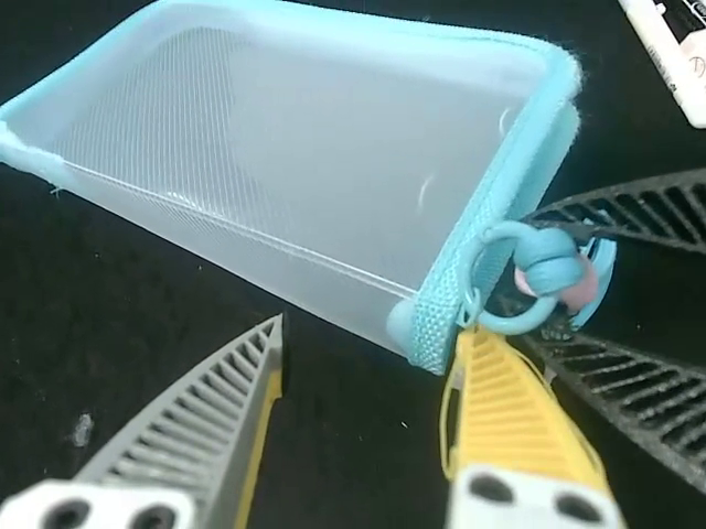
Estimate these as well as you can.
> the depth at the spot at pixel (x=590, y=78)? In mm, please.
Its depth is about 260 mm.
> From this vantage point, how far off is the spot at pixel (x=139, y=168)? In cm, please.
It's roughly 19.5 cm from the lens.
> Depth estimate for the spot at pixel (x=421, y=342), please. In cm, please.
The spot at pixel (x=421, y=342) sits about 11.2 cm away.
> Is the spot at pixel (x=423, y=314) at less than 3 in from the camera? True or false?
false
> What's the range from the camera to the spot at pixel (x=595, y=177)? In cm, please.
24.1 cm from the camera.
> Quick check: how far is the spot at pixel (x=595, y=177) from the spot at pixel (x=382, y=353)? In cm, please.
Best guess: 13.3 cm.
